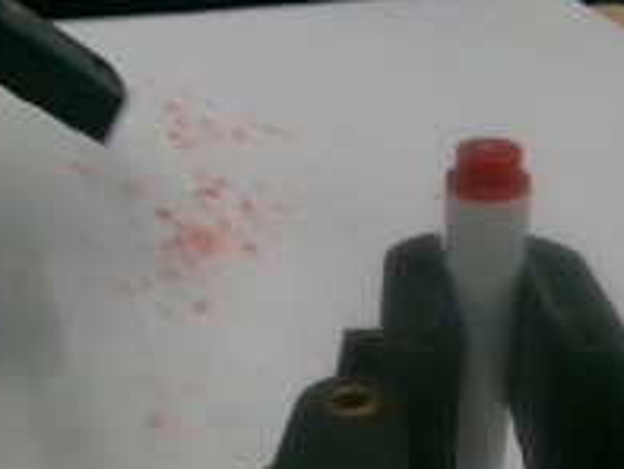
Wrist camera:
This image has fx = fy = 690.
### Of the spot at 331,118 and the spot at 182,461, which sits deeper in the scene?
The spot at 331,118

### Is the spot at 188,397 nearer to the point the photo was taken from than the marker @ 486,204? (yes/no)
No

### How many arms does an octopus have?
An octopus has eight arms.

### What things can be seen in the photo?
A white marker with a red end, dark gripper parts, and a white surface with red marks.

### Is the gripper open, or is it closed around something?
The gripper is closed around the object it is holding.

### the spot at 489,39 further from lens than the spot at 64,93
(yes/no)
Yes

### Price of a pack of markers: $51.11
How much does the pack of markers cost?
$51.11

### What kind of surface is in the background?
It is a flat, pale white surface, like paper or a board.

